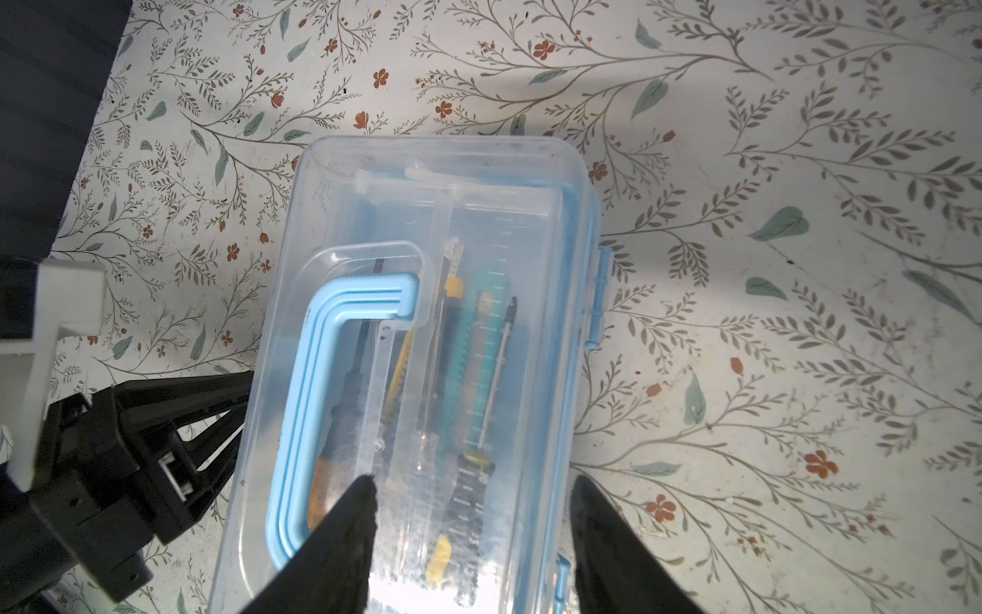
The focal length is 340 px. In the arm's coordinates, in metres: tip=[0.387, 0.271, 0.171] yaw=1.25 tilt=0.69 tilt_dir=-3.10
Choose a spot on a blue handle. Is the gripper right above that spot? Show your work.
Blue handle: at (370, 297)
Going straight down, the gripper lands at: (532, 414)
Error right in the image ≈ -0.050 m
Error up in the image ≈ 0.058 m
Image right, in the arm's axes = (cos(yaw), sin(yaw)) = (cos(1.25), sin(1.25)) = (0.315, 0.949)
Image up, in the arm's axes = (-sin(yaw), cos(yaw)) = (-0.949, 0.315)
Move = error right · image right + error up · image up = -0.050 · (0.315, 0.949) + 0.058 · (-0.949, 0.315) = (-0.071, -0.029) m
Goal = tip + move = (0.387, 0.271) + (-0.071, -0.029) = (0.316, 0.242) m
Distance to move = √((-0.071)² + (-0.029)²) = 0.077 m
Lined up (within 0.02 m)? 0.077 ≥ 0.02, so no
